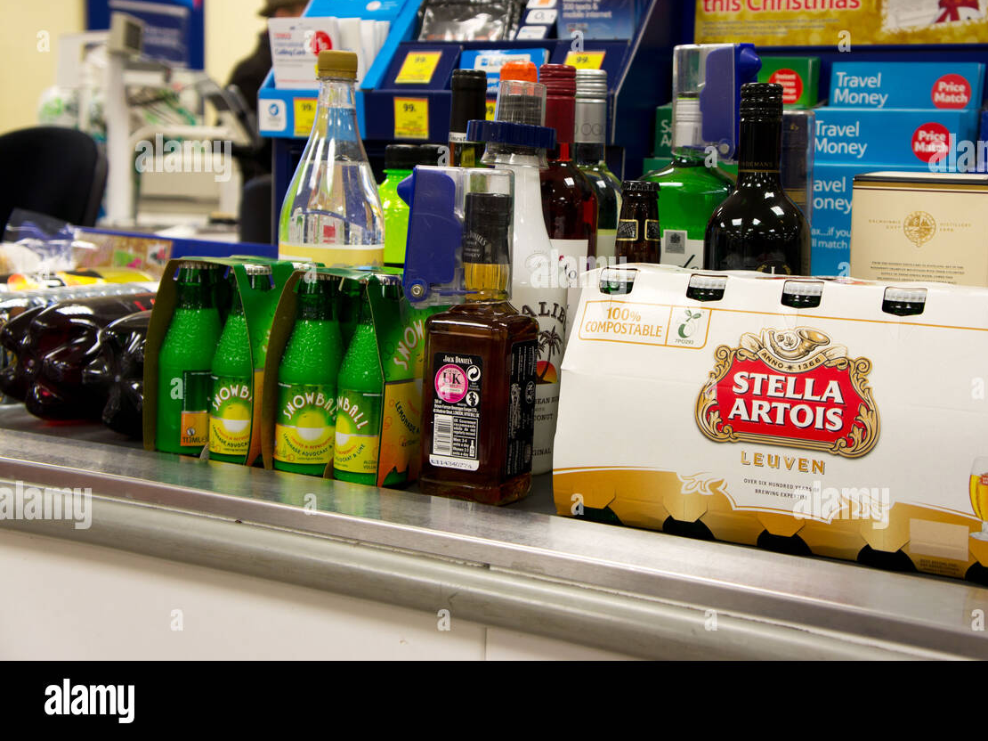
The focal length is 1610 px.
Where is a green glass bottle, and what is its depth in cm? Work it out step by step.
Position in the image: (235, 378)
Edges: (226, 462), (251, 265)
Size in the image = √((251 - 226)² + (462 - 265)²) = 199 px
Physical size ≈ 13.2 cm
Distance from the camera = focal length · physical size / size in the image = 1610 · 13.2 / 199 = 106.8 cm
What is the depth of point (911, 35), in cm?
144.3
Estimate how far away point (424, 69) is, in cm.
153.9
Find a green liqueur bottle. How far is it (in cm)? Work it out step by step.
Position in the image: (687, 167)
Edges: (685, 266), (692, 44)
Size in the image = √((692 - 685)² + (266 - 44)²) = 222 px
Physical size ≈ 15.3 cm
Distance from the camera = focal length · physical size / size in the image = 1610 · 15.3 / 222 = 111.0 cm
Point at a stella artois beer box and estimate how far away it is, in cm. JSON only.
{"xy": [831, 419], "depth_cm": 91.6}
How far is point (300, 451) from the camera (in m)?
1.052
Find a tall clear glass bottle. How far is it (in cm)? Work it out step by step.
Position in the image: (334, 180)
Edges: (331, 264), (338, 50)
Size in the image = √((338 - 331)² + (264 - 50)²) = 214 px
Physical size ≈ 15.6 cm
Distance from the camera = focal length · physical size / size in the image = 1610 · 15.6 / 214 = 117.4 cm
